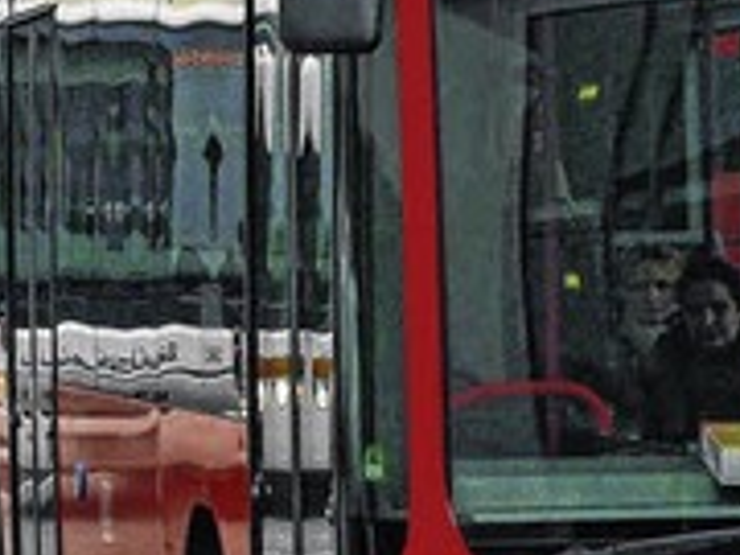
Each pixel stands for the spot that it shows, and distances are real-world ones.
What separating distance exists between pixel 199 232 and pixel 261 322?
3.53 ft

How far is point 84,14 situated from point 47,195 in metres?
1.01

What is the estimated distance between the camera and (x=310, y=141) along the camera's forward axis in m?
11.3

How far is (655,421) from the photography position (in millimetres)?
10528

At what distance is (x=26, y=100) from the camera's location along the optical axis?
1651 centimetres

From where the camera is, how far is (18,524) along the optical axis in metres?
16.8

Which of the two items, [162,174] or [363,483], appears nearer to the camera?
[363,483]

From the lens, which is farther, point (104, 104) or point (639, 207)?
point (104, 104)

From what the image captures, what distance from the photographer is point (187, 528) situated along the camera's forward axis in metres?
13.2

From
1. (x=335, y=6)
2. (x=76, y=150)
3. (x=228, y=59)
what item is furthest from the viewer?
(x=76, y=150)

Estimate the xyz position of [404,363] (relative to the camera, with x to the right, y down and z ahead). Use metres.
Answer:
(0.06, 0.16, 10.59)

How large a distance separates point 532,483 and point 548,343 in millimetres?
254

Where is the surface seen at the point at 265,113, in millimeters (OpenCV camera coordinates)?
(-214, -336, 11994)

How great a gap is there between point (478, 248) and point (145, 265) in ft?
11.2

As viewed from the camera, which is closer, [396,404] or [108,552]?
[396,404]

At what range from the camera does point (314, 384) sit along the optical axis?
11.2m

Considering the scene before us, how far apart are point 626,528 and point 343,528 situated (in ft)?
1.85

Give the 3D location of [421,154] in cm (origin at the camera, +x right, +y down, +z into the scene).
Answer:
(9, -22, 1060)

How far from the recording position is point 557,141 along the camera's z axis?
10.6 meters

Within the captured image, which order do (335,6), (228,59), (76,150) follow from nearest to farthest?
(335,6), (228,59), (76,150)

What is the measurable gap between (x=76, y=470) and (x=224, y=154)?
2789 millimetres

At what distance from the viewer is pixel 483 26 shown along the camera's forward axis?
1062 cm

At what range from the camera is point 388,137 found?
10633 millimetres
